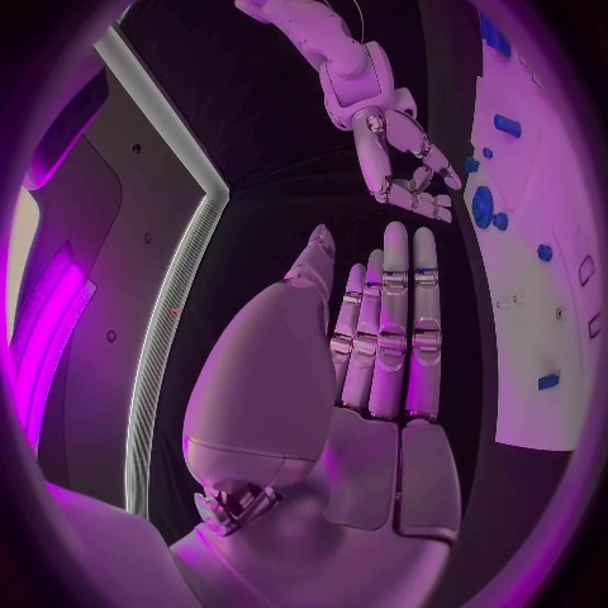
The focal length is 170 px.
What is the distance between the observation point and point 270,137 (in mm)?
1099

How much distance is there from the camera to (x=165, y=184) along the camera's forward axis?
98.0cm

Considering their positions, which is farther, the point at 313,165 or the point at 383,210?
the point at 313,165

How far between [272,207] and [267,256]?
35.9 centimetres

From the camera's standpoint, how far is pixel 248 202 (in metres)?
1.286

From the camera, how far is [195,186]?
1.191 m

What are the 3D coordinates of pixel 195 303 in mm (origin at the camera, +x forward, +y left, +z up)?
(1098, 801, 13)

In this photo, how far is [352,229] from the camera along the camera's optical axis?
2.510ft

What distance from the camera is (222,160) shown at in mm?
1272

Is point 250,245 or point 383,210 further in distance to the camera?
point 250,245

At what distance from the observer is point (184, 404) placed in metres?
0.828

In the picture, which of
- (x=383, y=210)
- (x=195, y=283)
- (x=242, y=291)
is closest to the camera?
(x=383, y=210)

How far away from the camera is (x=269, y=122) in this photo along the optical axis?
39.70 inches

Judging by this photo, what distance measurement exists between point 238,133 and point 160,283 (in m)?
1.125

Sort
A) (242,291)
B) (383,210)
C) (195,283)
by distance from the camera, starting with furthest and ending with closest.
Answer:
(195,283), (242,291), (383,210)

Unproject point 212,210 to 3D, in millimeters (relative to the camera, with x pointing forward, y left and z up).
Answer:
(1334, 851, 680)

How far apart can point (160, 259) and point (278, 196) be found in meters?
0.960

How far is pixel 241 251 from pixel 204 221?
0.588 m

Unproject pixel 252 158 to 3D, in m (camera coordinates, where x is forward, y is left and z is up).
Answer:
(1.255, 0.470, 1.014)

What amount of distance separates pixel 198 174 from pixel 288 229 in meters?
1.061

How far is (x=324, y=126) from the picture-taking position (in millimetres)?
981

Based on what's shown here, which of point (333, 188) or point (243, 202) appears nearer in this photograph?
point (333, 188)

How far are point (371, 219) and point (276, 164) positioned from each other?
99.9 centimetres
